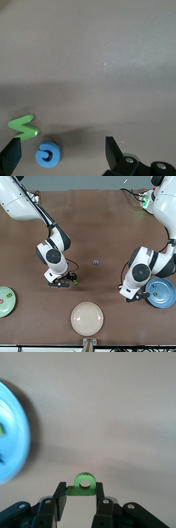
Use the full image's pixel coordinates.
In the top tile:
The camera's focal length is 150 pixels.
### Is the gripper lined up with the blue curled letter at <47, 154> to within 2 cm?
no

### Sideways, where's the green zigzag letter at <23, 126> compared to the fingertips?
left: 5.1 cm

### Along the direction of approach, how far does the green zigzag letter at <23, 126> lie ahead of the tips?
2.1 cm

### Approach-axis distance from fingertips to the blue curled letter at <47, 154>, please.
1.8 cm

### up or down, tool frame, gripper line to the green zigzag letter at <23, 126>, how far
up: 0.6 cm

